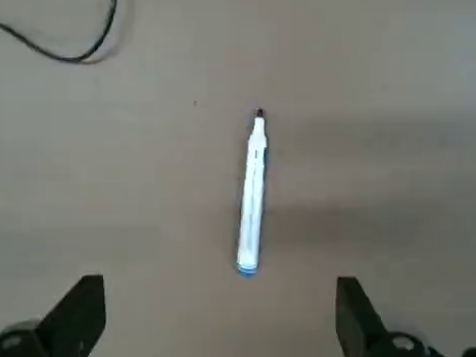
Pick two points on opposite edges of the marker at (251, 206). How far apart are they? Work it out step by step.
Physical span ≈ 14.0 cm
Opposite edges: (246, 276), (260, 109)
Span in pixels = sqrt((260 - 246)^2 + (276 - 109)^2) = 168 px
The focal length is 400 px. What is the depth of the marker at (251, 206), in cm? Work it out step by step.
Distance from the camera = focal length * physical span / span in pixels = 400 * 14.0 / 168 = 33.3 cm
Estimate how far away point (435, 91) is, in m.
0.317
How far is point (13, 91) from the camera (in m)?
0.325
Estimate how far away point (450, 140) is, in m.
0.321
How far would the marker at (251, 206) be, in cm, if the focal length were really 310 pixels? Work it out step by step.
Distance from the camera = focal length * physical span / span in pixels = 310 * 14.0 / 168 = 25.8 cm
